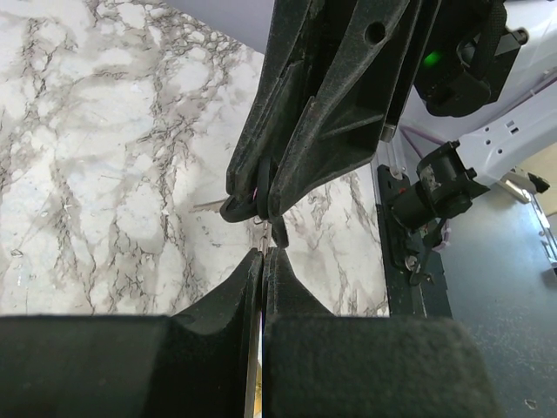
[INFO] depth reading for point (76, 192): 13.1 in
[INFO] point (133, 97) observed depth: 16.6 in
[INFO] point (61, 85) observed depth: 15.0 in
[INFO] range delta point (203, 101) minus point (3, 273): 8.1 in
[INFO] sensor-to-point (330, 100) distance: 5.2 in
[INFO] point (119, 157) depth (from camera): 14.7 in
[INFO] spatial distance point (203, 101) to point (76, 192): 8.7 in
